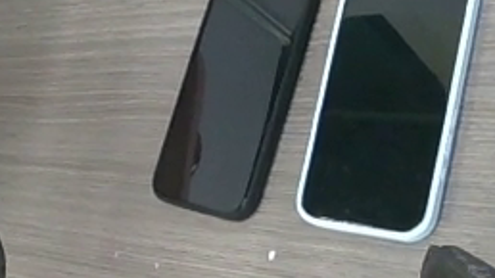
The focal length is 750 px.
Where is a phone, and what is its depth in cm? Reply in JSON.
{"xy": [375, 175], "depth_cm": 38.4}
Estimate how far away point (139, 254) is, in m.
0.472
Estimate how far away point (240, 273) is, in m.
0.427
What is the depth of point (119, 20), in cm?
53.1
